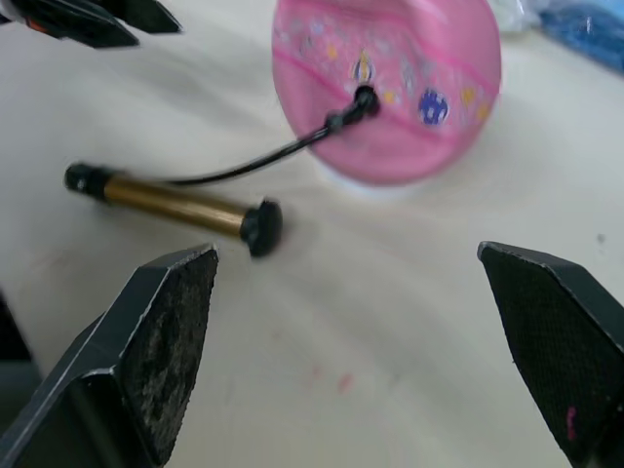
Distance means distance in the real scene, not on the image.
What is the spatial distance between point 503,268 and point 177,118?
0.385 m

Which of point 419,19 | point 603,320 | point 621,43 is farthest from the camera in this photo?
point 621,43

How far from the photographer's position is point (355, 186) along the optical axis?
1.084ft

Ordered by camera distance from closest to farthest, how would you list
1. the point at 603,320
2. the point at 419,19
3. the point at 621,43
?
the point at 603,320, the point at 419,19, the point at 621,43

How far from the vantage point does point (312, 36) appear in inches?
10.78

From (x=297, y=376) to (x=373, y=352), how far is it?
5.0 centimetres

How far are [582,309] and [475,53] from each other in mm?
216

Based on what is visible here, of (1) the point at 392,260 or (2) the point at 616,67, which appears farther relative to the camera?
(2) the point at 616,67

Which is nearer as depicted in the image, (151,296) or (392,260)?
(151,296)

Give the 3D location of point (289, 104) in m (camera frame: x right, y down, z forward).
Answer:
(-0.017, -0.095, 0.290)

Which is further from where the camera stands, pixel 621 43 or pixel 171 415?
pixel 621 43

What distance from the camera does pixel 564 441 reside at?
0.070 meters

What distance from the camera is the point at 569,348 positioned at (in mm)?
67

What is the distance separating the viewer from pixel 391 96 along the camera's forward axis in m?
0.268

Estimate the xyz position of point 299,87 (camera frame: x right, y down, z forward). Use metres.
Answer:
(-0.009, -0.105, 0.280)

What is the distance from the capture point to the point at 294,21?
27.1 cm

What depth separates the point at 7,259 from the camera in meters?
0.291

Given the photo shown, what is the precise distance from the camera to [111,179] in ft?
1.010

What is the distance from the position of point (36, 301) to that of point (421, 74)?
12.21 inches

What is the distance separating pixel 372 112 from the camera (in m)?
0.270

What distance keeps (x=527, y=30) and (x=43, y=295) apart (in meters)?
0.595

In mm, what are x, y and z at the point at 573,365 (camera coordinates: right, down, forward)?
(47, 24, 66)

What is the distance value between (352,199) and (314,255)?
0.066 metres
